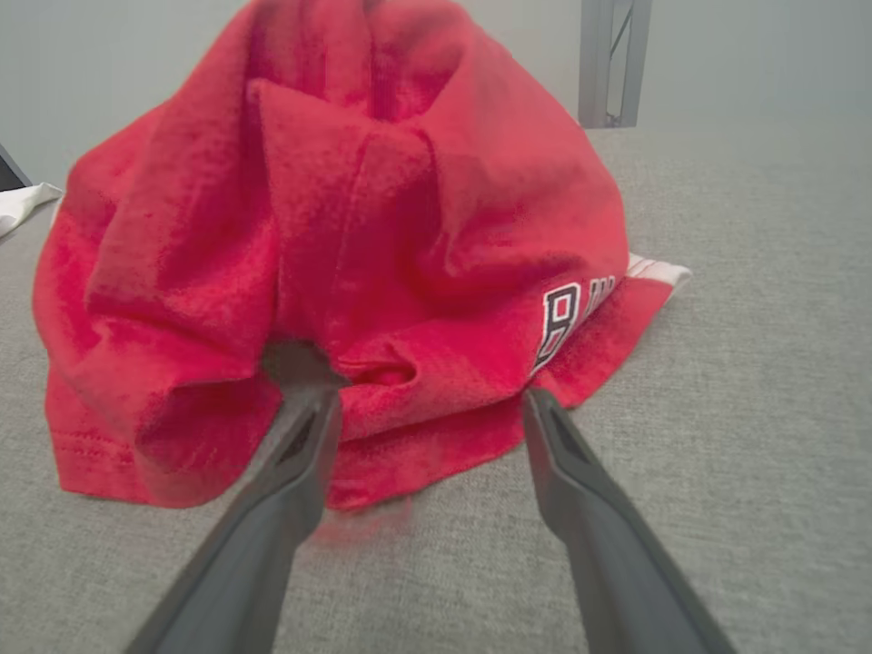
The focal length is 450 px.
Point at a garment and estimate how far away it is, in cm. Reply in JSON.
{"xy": [352, 209], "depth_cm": 9.9}
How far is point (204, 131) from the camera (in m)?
0.101
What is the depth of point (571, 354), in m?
0.136
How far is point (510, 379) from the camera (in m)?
0.115
